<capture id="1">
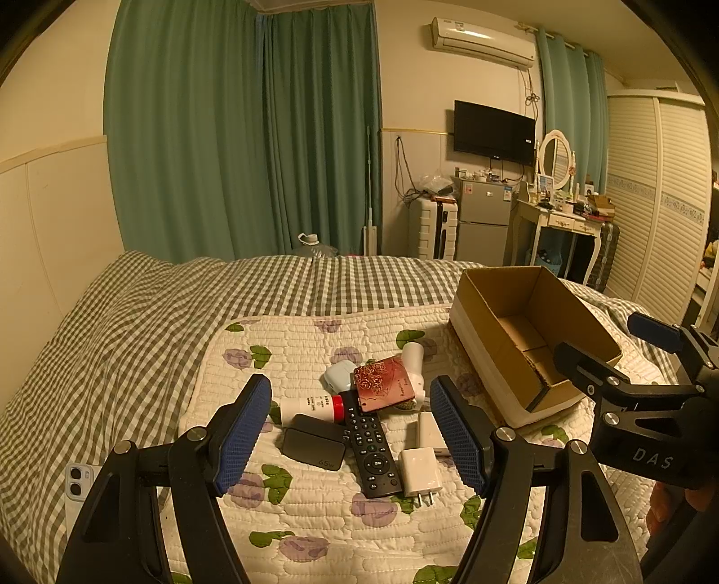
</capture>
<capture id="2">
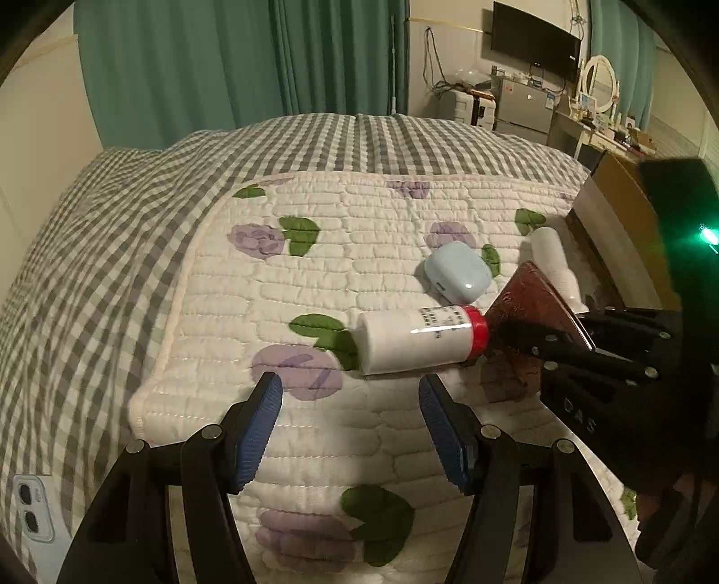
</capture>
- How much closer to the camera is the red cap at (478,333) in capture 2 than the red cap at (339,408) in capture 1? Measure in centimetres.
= 16
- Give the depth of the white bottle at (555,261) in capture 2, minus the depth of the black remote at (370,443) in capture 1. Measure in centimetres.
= -10
